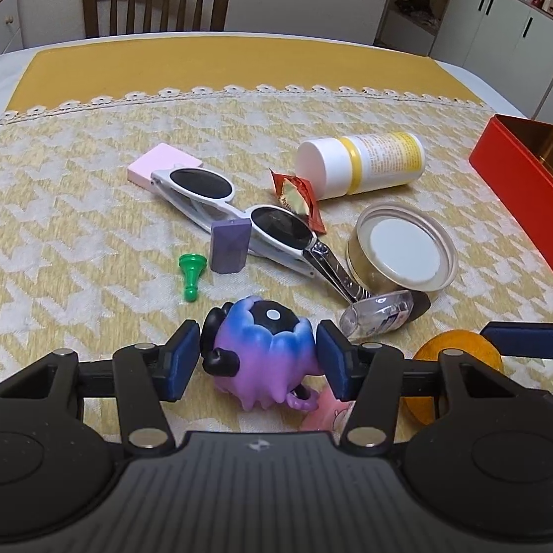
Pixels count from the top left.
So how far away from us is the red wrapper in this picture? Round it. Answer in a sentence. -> Its depth is about 25 centimeters.
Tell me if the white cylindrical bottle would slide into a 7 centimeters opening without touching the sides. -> Yes.
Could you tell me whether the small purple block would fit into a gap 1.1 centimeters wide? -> No.
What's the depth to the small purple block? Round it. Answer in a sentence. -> The small purple block sits about 21 centimeters away.
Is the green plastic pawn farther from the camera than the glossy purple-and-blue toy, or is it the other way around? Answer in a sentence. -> The green plastic pawn lies farther out.
